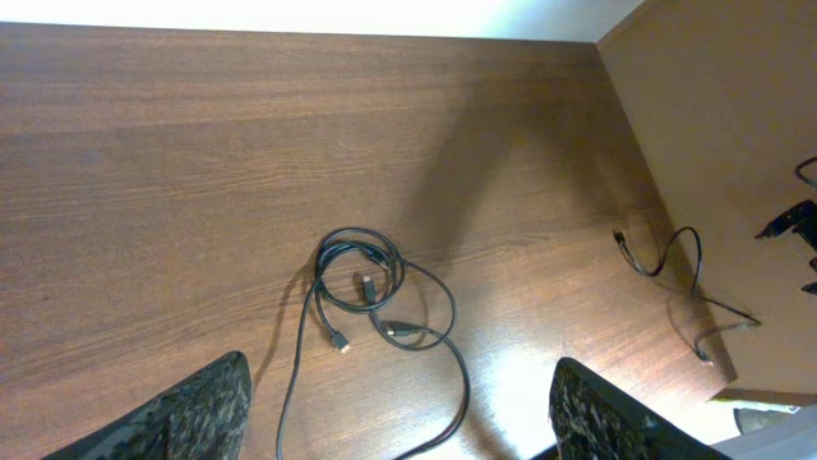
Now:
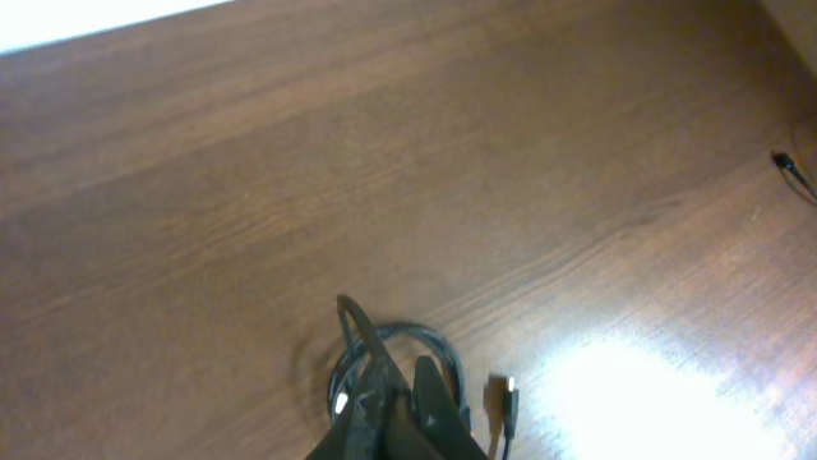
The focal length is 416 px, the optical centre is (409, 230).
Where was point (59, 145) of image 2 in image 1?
[150, 92]
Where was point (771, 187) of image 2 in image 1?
[610, 245]
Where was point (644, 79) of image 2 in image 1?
[543, 155]
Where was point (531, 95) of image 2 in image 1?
[466, 144]
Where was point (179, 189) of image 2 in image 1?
[222, 141]
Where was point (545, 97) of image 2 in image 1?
[475, 149]
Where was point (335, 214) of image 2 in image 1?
[320, 184]
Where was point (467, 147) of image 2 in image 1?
[416, 166]
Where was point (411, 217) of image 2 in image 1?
[369, 200]
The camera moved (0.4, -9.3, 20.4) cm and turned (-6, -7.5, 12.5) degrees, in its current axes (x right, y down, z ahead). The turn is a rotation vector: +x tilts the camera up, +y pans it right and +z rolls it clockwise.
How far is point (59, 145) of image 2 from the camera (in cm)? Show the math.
Match in image 1: (150, 92)
Lens distortion: small
With the camera's turn undone = (150, 92) rotated by (6, 7.5, -12.5) degrees = (186, 107)
Parallax in x = 186 - 59 = 127 px
Pixels from centre = 186 - 409 = -223 px
Depth = (focal length * move right - pixels from centre * move ahead) / parallax = (416 * 0.4 - (-223) * 20.4) / 127 = (166.4 - (-4549.2)) / 127 = 4715.6 / 127 = 37.1 cm
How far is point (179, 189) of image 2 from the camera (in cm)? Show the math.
Match in image 1: (222, 141)
Lens distortion: small
With the camera's turn undone = (222, 141) rotated by (6, 7.5, -12.5) degrees = (262, 137)
Parallax in x = 262 - 179 = 83 px
Pixels from centre = 262 - 409 = -147 px
Depth = (focal length * move right - pixels from centre * move ahead) / parallax = (416 * 0.4 - (-147) * 20.4) / 83 = (166.4 - (-2998.8)) / 83 = 3165.2 / 83 = 38.1 cm
